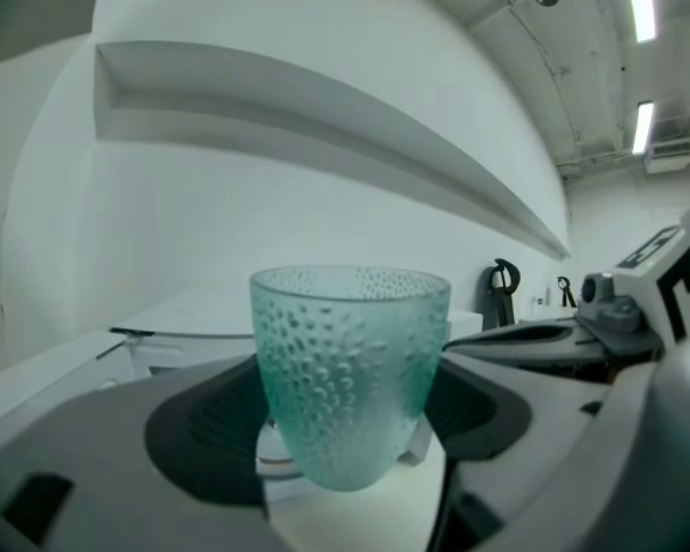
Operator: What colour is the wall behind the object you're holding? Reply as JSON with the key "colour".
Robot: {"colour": "white"}
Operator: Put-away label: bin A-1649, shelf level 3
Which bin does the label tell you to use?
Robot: The label says to use bin A-1649.
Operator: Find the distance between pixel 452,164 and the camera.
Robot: 619 mm
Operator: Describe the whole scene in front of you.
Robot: A translucent teal cup with a bumpy, droplet-like texture is between the grey and black fingers of a gripper. Behind it are white surfaces and a plain white wall with a long recess. Bright strip lights hang from the ceiling on the right, and part of another device is visible at the right edge.
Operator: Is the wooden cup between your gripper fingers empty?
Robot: The cup isn't wooden; it looks like frosted glass.
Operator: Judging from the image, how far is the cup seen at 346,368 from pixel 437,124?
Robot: 665 mm
